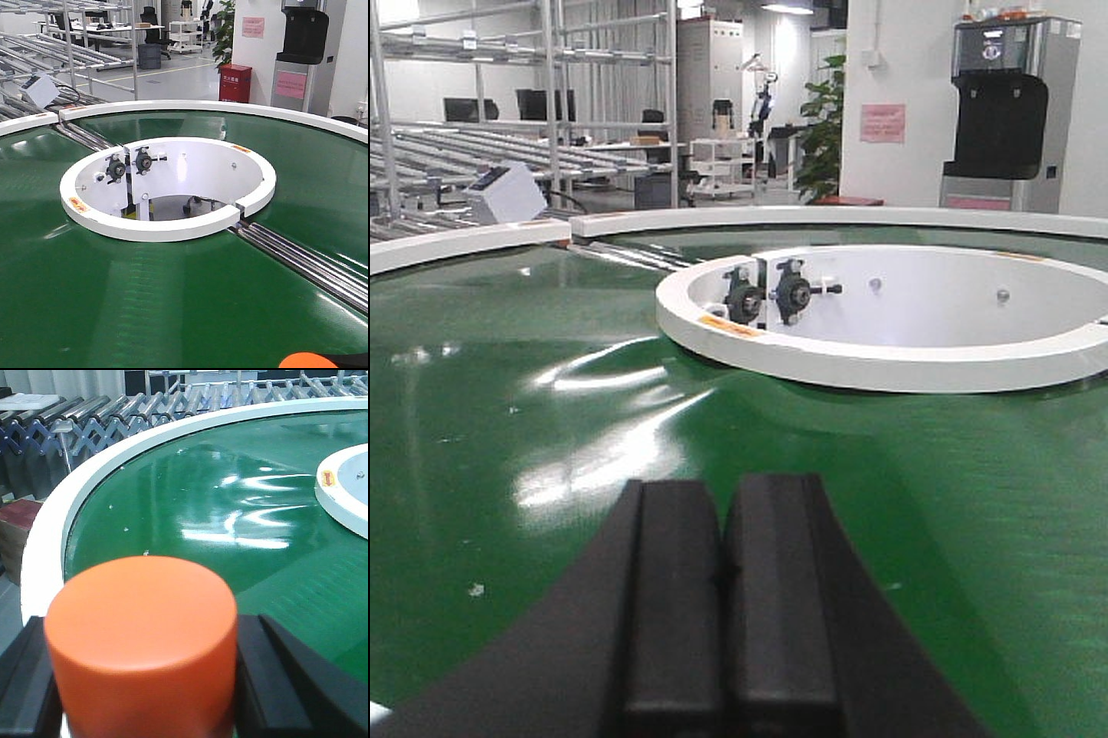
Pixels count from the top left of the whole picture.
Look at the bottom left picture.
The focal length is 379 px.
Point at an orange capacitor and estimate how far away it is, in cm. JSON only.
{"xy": [141, 637], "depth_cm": 8.2}
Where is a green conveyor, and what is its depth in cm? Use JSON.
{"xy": [234, 524], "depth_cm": 71.8}
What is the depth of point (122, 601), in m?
0.094
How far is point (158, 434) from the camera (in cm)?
114.2
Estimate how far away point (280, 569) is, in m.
0.586
